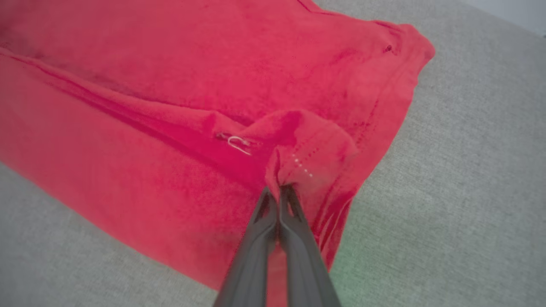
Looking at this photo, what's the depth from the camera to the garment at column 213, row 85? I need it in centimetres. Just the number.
15.3
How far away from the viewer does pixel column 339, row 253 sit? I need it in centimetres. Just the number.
13.0
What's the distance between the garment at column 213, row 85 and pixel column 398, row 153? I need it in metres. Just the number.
0.141
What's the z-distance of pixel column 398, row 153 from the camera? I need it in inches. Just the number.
5.7
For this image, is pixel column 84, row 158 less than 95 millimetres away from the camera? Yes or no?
no
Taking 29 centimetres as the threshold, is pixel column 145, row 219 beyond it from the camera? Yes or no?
no
